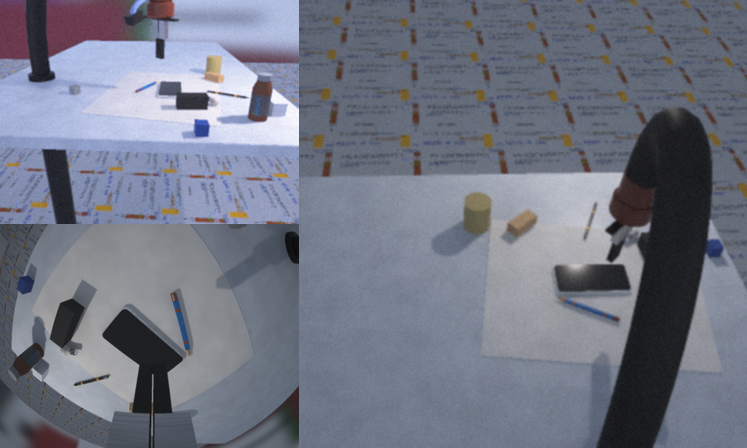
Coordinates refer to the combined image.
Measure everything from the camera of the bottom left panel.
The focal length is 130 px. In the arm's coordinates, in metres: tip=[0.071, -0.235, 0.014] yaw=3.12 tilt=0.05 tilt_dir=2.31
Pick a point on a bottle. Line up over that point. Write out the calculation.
Bottle: at (26, 361)
Spot straight below the gripper: (151, 331)
Error right in the image ≈ -0.271 m
Error up in the image ≈ -0.047 m
Image right, in the arm's axes = (cos(yaw), sin(yaw)) = (cos(3.12), sin(3.12)) = (-1.000, 0.022)
Image up, in the arm's axes = (-sin(yaw), cos(yaw)) = (-0.022, -1.000)
Move = error right × image right + error up × image up = -0.271 × (-1.000, 0.022) + (-0.047) × (-0.022, -1.000) = (0.272, 0.041) m
New position = tip + move = (0.071, -0.235) + (0.272, 0.041) = (0.343, -0.194) m
Distance to move = √(0.272² + 0.041²) = 0.275 m
Lined up before moving (within 0.02 m)? 0.275 ≥ 0.02, so no
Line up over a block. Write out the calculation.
Block: at (66, 321)
Spot straight below the gripper: (151, 331)
Error right in the image ≈ -0.134 m
Error up in the image ≈ 0.029 m
Image right, in the arm's axes = (cos(yaw), sin(yaw)) = (cos(3.12), sin(3.12)) = (-1.000, 0.022)
Image up, in the arm's axes = (-sin(yaw), cos(yaw)) = (-0.022, -1.000)
Move = error right × image right + error up × image up = -0.134 × (-1.000, 0.022) + 0.029 × (-0.022, -1.000) = (0.133, -0.032) m
New position = tip + move = (0.071, -0.235) + (0.133, -0.032) = (0.204, -0.267) m
Distance to move = √(0.133² + (-0.032)²) = 0.137 m
Lined up before moving (within 0.02 m)? 0.137 ≥ 0.02, so no
